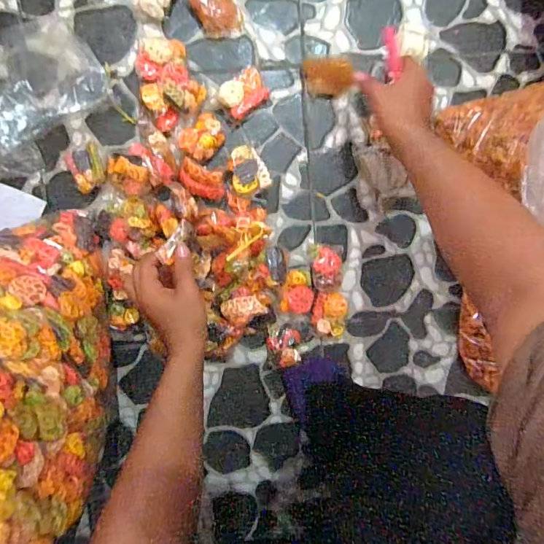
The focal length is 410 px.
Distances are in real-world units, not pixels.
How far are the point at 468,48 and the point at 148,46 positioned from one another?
495mm

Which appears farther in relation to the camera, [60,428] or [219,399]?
[219,399]

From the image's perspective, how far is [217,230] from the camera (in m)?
0.57

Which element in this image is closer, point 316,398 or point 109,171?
point 109,171

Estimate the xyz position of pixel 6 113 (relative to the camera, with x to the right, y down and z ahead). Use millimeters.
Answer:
(-373, -222, 575)

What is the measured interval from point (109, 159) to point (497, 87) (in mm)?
622

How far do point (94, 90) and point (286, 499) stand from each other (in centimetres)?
68.0

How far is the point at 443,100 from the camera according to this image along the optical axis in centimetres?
65.0

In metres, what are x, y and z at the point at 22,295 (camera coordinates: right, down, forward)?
(-0.275, 0.026, 0.453)

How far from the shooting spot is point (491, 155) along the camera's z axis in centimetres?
55.9

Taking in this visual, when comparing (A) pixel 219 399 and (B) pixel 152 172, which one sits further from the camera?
(A) pixel 219 399

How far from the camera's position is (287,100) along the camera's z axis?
0.63m

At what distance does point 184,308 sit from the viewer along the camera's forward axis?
49.1 cm

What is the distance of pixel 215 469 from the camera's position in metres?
0.66

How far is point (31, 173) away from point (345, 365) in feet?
1.84

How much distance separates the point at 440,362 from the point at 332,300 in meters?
0.22

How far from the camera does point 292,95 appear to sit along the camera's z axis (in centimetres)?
63.3

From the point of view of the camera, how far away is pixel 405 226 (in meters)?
0.66

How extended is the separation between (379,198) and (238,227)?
22.2cm

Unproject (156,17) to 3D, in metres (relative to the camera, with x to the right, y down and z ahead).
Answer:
(-0.166, -0.367, 0.590)

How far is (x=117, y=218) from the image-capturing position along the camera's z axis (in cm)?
59.4
